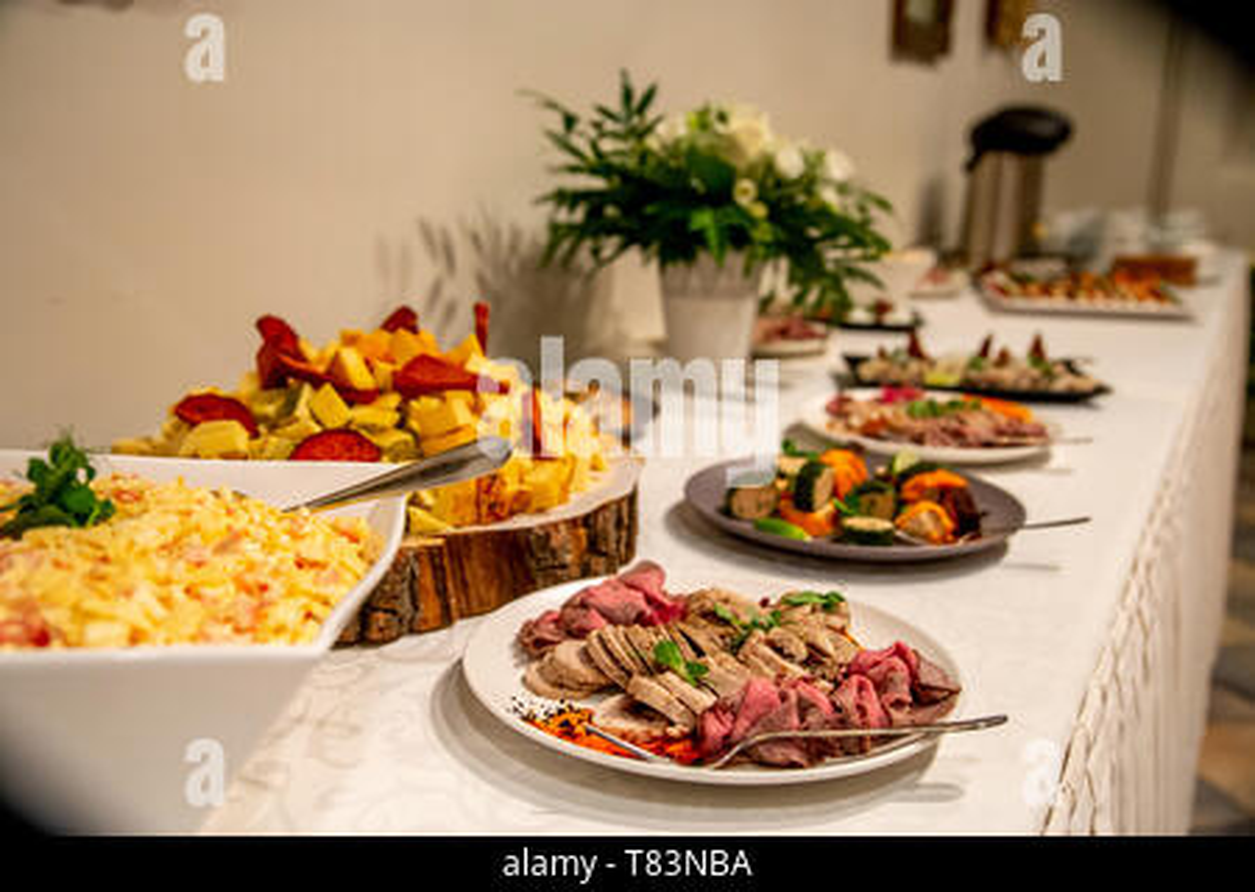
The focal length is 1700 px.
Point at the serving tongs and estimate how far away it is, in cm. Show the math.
Location: (810, 737)
Opposite edges: (592, 731), (1005, 720)
Span in the image = √((1005 − 592)² + (731 − 720)²) = 413 px
True span ≈ 23.4 cm
Depth = focal length × true span / span in the image = 1700 × 23.4 / 413 = 96.3 cm
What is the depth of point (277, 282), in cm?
150.9
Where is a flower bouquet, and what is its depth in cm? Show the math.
Location: (709, 213)
Opposite edges: (548, 137), (877, 282)
Span in the image = √((877 − 548)² + (282 − 137)²) = 360 px
True span ≈ 38.9 cm
Depth = focal length × true span / span in the image = 1700 × 38.9 / 360 = 183.7 cm
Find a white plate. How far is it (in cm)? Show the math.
Location: (508, 692)
Opposite edges: (464, 670), (955, 714)
Span in the image = √((955 − 464)² + (714 − 670)²) = 493 px
True span ≈ 30.6 cm
Depth = focal length × true span / span in the image = 1700 × 30.6 / 493 = 105.5 cm
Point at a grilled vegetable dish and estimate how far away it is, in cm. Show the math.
Location: (857, 500)
Opposite edges: (729, 491), (977, 508)
Span in the image = √((977 − 729)² + (508 − 491)²) = 249 px
True span ≈ 19.5 cm
Depth = focal length × true span / span in the image = 1700 × 19.5 / 249 = 133.1 cm
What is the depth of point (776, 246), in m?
1.841
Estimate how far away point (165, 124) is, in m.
1.359
